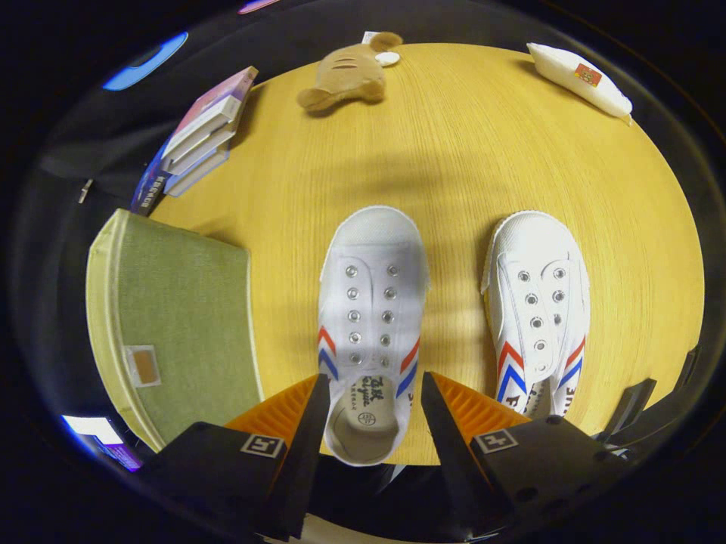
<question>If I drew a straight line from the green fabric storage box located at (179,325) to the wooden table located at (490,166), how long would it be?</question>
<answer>34.0 cm</answer>
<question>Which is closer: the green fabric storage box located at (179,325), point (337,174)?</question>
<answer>the green fabric storage box located at (179,325)</answer>
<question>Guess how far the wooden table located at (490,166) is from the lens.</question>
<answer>20.0 cm</answer>
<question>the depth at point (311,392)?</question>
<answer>11.8 cm</answer>
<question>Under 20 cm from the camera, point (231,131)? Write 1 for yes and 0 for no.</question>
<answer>0</answer>
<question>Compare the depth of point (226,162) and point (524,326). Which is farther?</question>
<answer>point (226,162)</answer>
